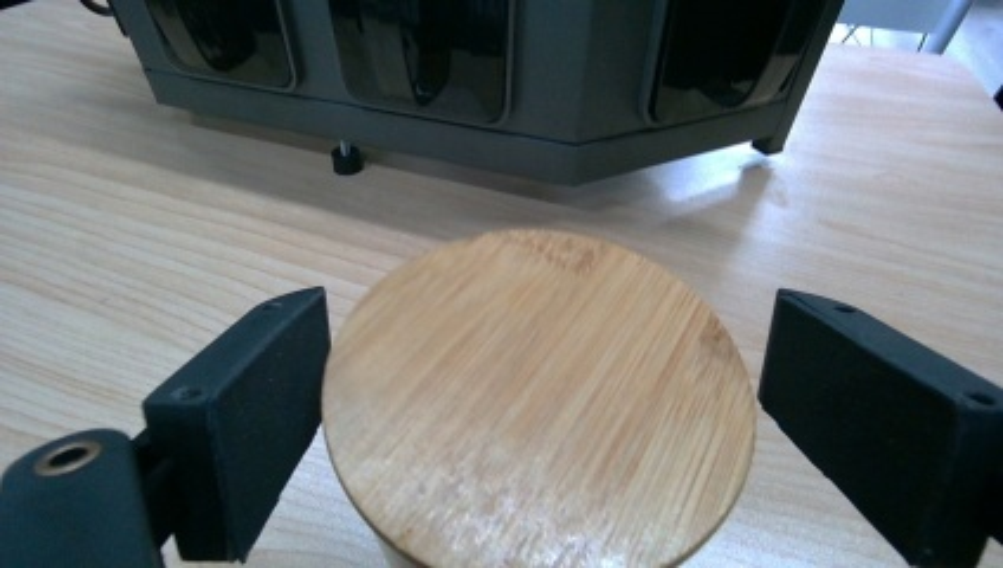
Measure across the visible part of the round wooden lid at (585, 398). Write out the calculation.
Real size ≈ 5.9 cm
Endpoints: (325, 398), (753, 398)
Apparent size = 753 - 325 = 428 px
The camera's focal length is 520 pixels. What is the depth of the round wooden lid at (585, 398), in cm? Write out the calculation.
Depth = focal length * real size / apparent size = 520 * 5.9 / 428 = 7.2 cm
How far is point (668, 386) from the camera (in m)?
0.080
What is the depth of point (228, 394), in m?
0.063
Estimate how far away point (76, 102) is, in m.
0.338
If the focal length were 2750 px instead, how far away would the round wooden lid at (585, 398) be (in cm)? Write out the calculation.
Depth = focal length * real size / apparent size = 2750 * 5.9 / 428 = 37.9 cm
